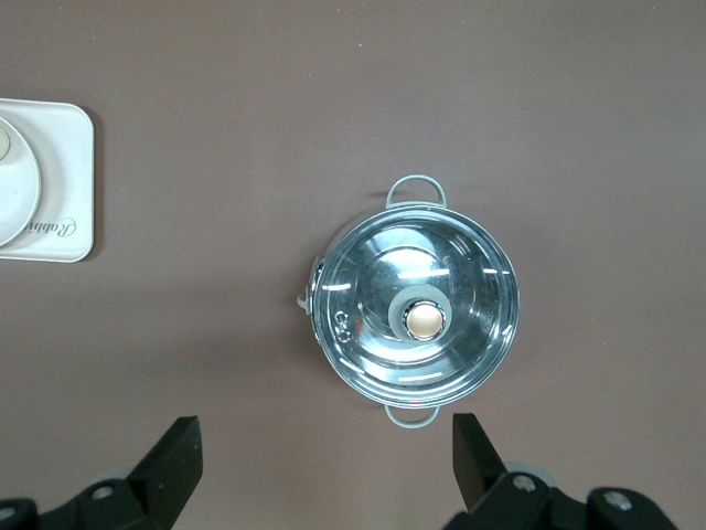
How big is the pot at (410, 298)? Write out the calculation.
True size ≈ 24.7 cm
Edges: (341, 231), (487, 377)
Apparent size = √((487 − 341)² + (377 − 231)²) = 206 px
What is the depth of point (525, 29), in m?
0.60
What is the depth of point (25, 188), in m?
0.60
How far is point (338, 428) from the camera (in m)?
0.66
